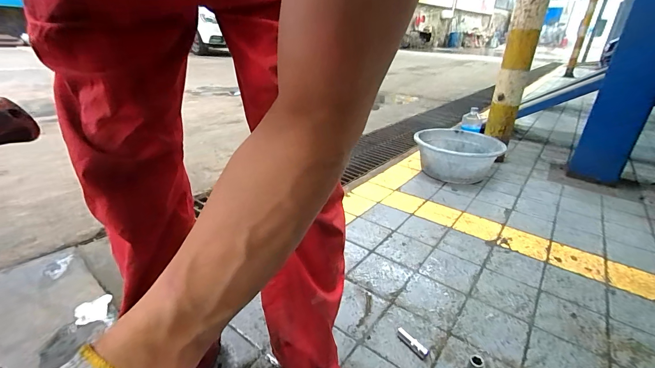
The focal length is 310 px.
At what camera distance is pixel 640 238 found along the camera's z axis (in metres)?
1.077

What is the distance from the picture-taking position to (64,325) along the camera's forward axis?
0.727 m

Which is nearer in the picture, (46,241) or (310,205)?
(310,205)

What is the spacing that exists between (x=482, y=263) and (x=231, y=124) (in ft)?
5.613

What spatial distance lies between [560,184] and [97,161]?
1827 mm

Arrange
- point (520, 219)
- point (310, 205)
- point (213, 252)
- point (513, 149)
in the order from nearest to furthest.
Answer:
point (213, 252), point (310, 205), point (520, 219), point (513, 149)

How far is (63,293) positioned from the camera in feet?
2.702

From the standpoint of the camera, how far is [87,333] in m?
0.712

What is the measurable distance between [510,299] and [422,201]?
56.9 centimetres

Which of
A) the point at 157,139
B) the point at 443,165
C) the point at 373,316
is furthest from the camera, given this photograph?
the point at 443,165

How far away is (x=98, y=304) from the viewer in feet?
2.566

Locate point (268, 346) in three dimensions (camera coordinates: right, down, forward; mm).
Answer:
(-130, 363, 697)

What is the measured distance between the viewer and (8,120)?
0.257 metres

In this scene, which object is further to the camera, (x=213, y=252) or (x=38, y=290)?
(x=38, y=290)

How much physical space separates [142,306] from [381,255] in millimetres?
853

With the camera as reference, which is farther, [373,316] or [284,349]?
[373,316]

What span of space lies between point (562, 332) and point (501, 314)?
5.35 inches

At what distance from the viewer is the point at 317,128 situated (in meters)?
0.224

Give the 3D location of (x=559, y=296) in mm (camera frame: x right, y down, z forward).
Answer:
(644, 311, 838)

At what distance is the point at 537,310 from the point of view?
0.806m

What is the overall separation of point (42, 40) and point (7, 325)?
2.447 feet

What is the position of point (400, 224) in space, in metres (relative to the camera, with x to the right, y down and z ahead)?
(0.278, 0.156, 1.175)

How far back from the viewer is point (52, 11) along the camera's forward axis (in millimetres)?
355
